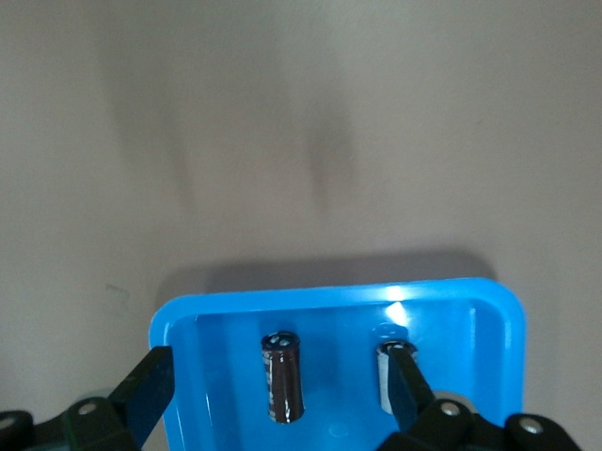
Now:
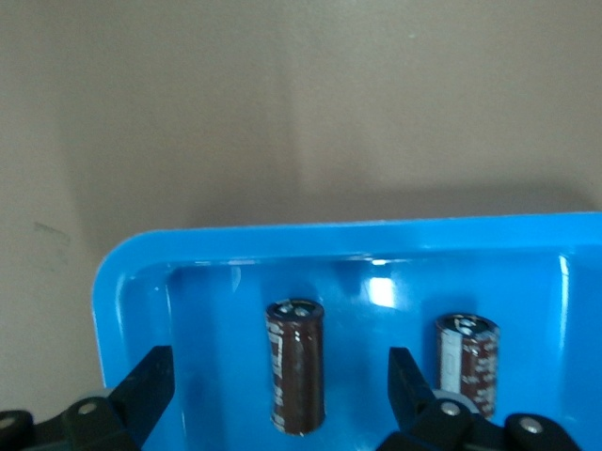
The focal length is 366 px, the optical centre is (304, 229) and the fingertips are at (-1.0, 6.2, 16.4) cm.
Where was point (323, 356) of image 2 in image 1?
[300, 372]
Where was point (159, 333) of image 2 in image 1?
[191, 358]
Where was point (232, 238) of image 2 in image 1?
[236, 301]
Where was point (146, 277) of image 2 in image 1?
[182, 324]
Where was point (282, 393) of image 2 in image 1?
[273, 396]
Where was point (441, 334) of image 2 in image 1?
[378, 356]
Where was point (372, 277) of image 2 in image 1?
[333, 318]
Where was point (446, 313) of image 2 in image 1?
[385, 340]
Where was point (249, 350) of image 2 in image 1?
[251, 369]
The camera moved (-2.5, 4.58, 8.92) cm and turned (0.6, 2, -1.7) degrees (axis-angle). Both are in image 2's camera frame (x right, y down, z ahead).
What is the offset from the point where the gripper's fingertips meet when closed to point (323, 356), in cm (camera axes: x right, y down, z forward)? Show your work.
Same point in image 1: (300, 372)
Lens distortion: small
Without the rotation = (300, 372) rotated by (-0.6, -2, 1.7) degrees = (283, 376)
Disparity in x = 283 - 323 = -40 px
Pixels from centre = 283 - 304 = -21 px
Depth = (focal length × move right - pixels from centre × move ahead) / disparity = (366 × (-2.5) - (-21) × 8.92) / (-40) = (-915 - (-187.32)) / (-40) = -727.68 / (-40) = 18.2 cm
Right of the camera = (x - centre x) × depth / focal length = (323 - 304) × 18.2 / 366 = 0.9 cm
Down from the camera = (y - centre y) × depth / focal length = (356 - 229) × 18.2 / 366 = 6.3 cm
Offset = (right, down, depth) - fingertips = (0.9, 6.3, 18.2) - (-1.0, 6.2, 16.4) = (1.9, 0.1, 1.8) cm
Between the fingers? no
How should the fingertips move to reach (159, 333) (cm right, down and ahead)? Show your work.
Same point in image 1: (191, 358)
Lens distortion: small
Without the rotation = (191, 358) rotated by (-0.6, -2, 1.7) degrees = (172, 360)
Disparity in y = 360 - 333 = 27 px
Pixels from centre = 360 - 229 = 131 px
Depth = (focal length × move down - pixels from centre × move ahead) / disparity = (366 × 4.58 - 131 × 8.92) / 27 = (1676.28 - 1168.52) / 27 = 507.76 / 27 = 18.8 cm
Right of the camera = (x - centre x) × depth / focal length = (159 - 304) × 18.8 / 366 = -7.4 cm
Down from the camera = (y - centre y) × depth / focal length = (333 - 229) × 18.8 / 366 = 5.3 cm
Offset = (right, down, depth) - fingertips = (-7.4, 5.3, 18.8) - (-1.0, 6.2, 16.4) = (-6.4, -0.9, 2.4) cm
Between the fingers? no
